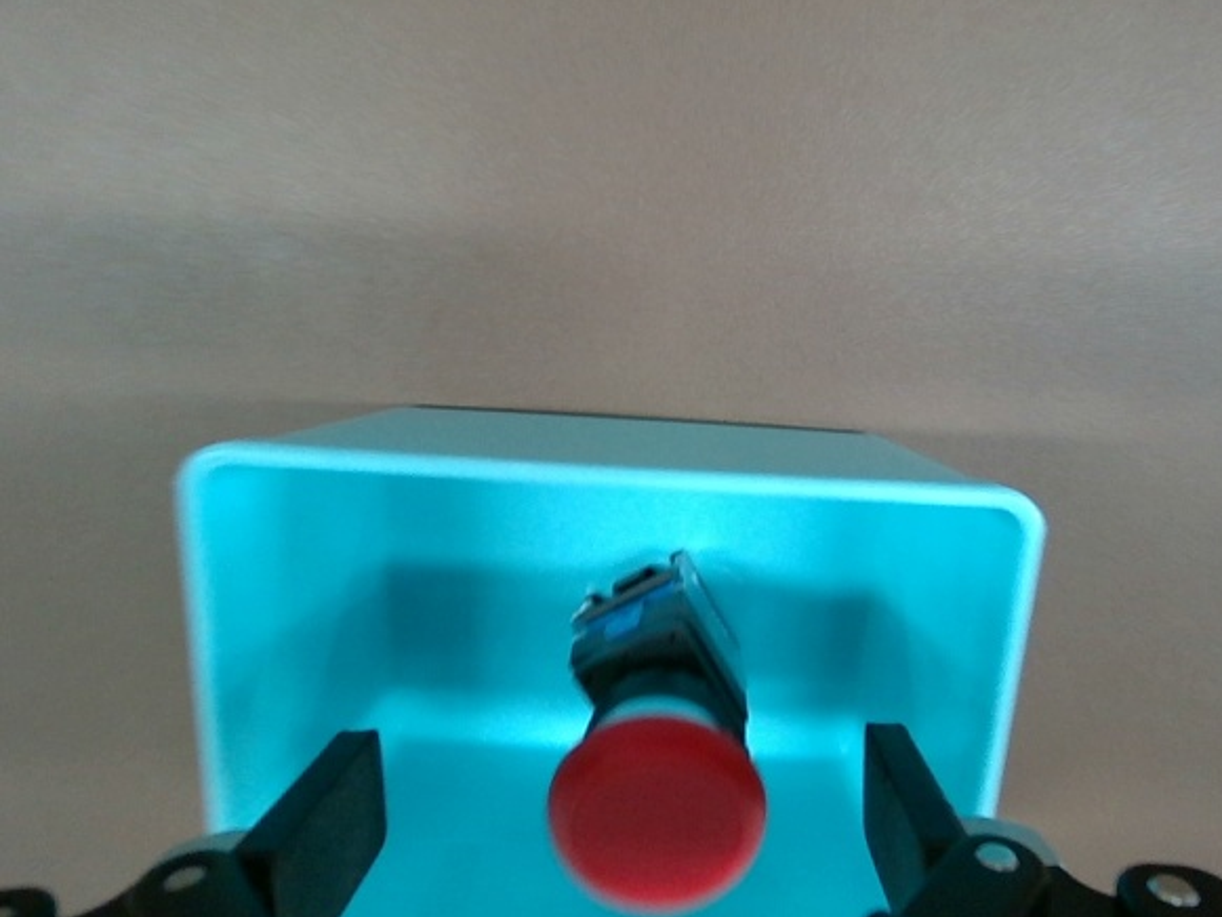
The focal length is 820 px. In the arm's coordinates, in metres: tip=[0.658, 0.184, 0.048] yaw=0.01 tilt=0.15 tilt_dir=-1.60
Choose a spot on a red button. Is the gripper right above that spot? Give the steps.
Red button: pixel (657, 806)
Where the gripper would land: (628, 746)
Offset right in the picture ≈ 0.007 m
Offset up in the picture ≈ 0.008 m (measured parallel to the ground, though from here the point appears below the landing spot)
Picture right, in the arm's axes = (cos(yaw), sin(yaw)) = (cos(0.01), sin(0.01)) = (1.000, 0.010)
Picture up, in the arm's axes = (-sin(yaw), cos(yaw)) = (-0.010, 1.000)
Move = offset right · picture right + offset up · picture up = 0.007 · (1.000, 0.010) + 0.008 · (-0.010, 1.000) = (0.007, 0.008) m
New position = tip + move = (0.658, 0.184) + (0.007, 0.008) = (0.665, 0.192) m
Length of the move = √(0.007² + 0.008²) = 0.011 m
Lined up (within 0.02 m)? 0.011 < 0.02, so yes
